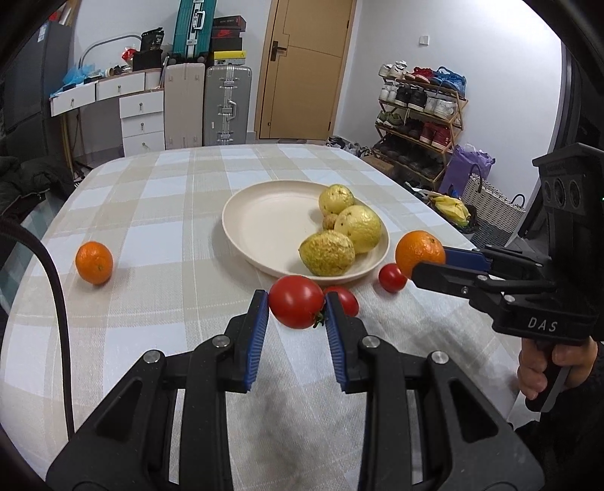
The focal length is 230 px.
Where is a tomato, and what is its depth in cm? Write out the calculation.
Pixel: (296, 300)
Endpoints: (268, 302), (324, 302)
Span in the image = 324 − 268 = 56 px
Real span ≈ 2.8 cm
Distance from the camera = focal length × real span ÷ span in the image = 230 × 2.8 ÷ 56 = 11.5 cm
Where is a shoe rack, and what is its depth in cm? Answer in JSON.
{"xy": [453, 123], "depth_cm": 129.8}
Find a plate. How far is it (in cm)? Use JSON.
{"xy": [267, 219], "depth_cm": 30.6}
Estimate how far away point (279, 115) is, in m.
2.784
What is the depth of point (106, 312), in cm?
15.5
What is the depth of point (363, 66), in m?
2.444
